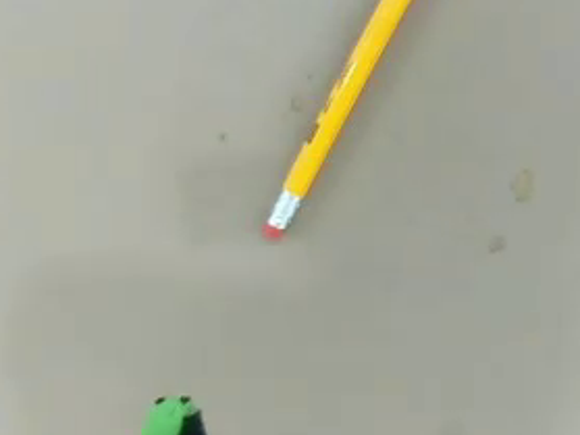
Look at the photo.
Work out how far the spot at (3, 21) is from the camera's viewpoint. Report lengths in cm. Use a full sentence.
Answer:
The estimated depth of the spot at (3, 21) from the camera is 22.8 cm.
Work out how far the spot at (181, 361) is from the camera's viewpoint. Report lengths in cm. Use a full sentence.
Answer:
The estimated depth of the spot at (181, 361) from the camera is 27.3 cm.
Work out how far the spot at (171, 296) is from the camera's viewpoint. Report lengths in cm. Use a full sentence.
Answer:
The estimated depth of the spot at (171, 296) from the camera is 26.2 cm.
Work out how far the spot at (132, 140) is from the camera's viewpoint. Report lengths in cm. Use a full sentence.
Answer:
The estimated depth of the spot at (132, 140) from the camera is 24.0 cm.
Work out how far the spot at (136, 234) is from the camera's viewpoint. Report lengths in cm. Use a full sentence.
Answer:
The estimated depth of the spot at (136, 234) from the camera is 25.4 cm.
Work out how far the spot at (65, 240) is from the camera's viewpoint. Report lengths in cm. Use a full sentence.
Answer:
The estimated depth of the spot at (65, 240) from the camera is 25.7 cm.
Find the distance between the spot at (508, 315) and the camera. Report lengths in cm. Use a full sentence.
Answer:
Looking through the camera, the spot at (508, 315) is about 25.5 cm away.
